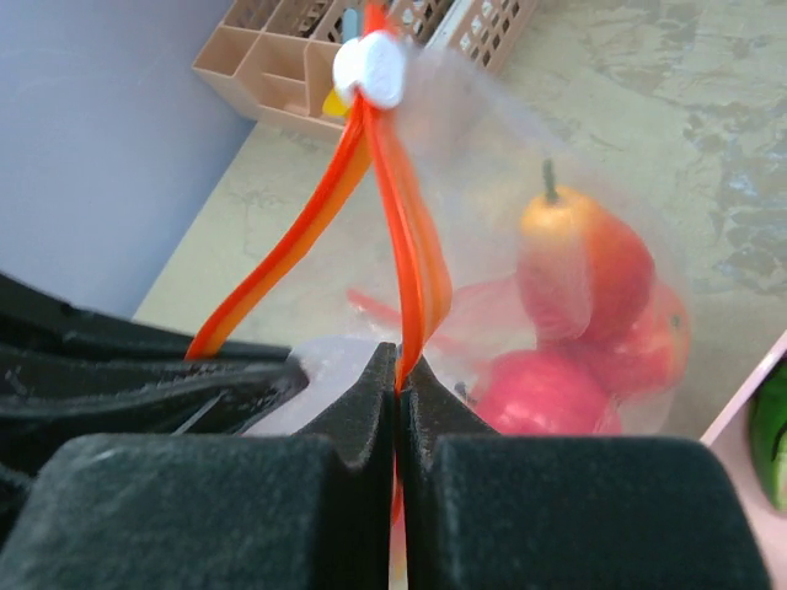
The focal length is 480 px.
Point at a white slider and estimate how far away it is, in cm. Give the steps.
Pixel: (370, 64)
Edge pixels: (333, 70), (405, 70)
Span in the image = 405 - 333 = 72 px
Physical span ≈ 1.7 cm
Distance = focal length · physical span / span in the image = 480 · 1.7 / 72 = 11.3 cm
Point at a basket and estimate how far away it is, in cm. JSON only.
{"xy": [266, 58], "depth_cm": 54.1}
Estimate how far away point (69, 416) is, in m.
0.12
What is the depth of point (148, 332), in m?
0.16
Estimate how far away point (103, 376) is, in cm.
13.8
